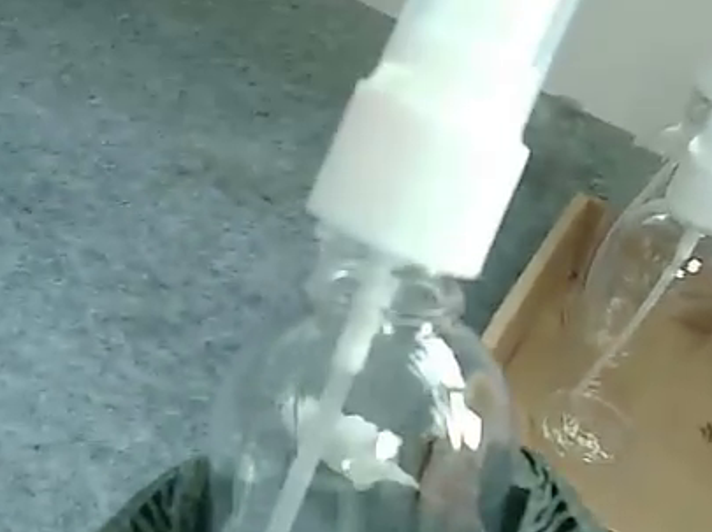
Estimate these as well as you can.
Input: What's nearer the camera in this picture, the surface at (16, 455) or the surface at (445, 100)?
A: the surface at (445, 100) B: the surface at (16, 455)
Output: A
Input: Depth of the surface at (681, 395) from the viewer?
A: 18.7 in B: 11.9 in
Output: B
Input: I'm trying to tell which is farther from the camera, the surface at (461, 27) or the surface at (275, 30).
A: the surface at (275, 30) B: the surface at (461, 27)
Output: A
